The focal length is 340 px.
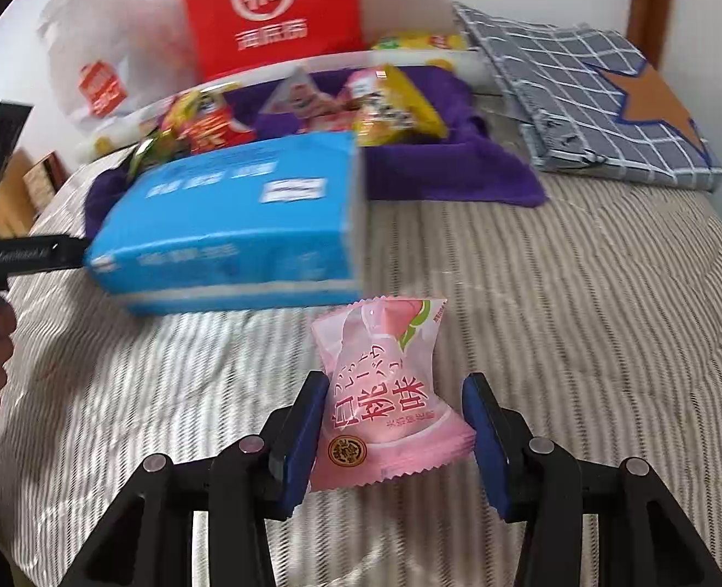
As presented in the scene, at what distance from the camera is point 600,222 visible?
189mm

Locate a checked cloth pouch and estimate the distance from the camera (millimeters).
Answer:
[580,97], 243 millimeters

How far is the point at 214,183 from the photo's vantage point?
149 mm

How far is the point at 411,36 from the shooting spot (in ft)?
1.23

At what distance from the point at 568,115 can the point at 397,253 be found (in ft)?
0.63

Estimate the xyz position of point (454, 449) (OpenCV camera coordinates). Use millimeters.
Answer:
(27, 47, 91)

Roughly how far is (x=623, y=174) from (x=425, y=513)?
11.06 inches

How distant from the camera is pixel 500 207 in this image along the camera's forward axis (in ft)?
0.67

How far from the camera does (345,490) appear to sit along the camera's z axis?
117 mm

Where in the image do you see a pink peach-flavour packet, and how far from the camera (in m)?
[383,377], 0.103 m

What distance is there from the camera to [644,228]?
180 mm

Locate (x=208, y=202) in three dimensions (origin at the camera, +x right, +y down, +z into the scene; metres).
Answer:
(-0.071, -0.042, 0.142)

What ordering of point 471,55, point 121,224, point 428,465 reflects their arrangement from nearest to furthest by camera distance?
point 428,465 → point 121,224 → point 471,55

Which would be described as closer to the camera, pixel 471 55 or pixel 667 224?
pixel 667 224

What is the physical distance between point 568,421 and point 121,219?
24.5cm

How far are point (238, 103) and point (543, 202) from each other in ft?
1.14

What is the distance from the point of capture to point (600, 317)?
0.15 meters

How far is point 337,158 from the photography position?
5.95 inches

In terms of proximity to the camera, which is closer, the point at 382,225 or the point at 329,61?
the point at 382,225
